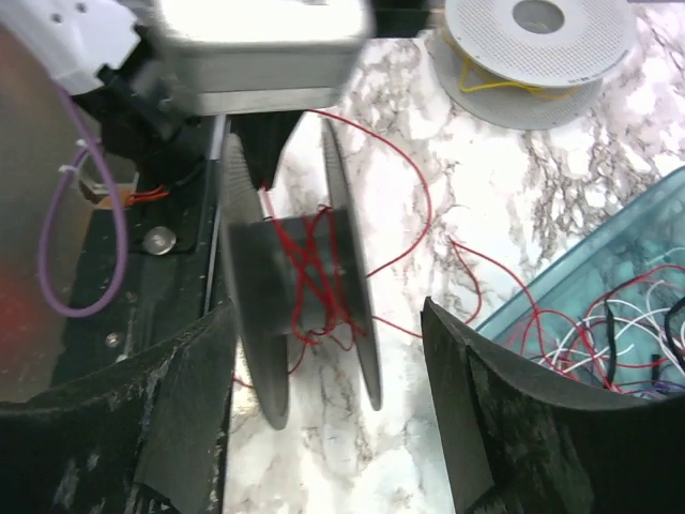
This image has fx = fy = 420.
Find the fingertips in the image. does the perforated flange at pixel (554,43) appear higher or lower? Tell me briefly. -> In the image, the perforated flange at pixel (554,43) appears higher than the fingertips.
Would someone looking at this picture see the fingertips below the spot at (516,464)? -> No.
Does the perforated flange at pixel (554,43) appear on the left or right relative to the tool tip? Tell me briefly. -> Right, that's it.
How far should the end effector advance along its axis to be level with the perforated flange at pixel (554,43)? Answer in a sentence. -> I'd say 14.2 in.
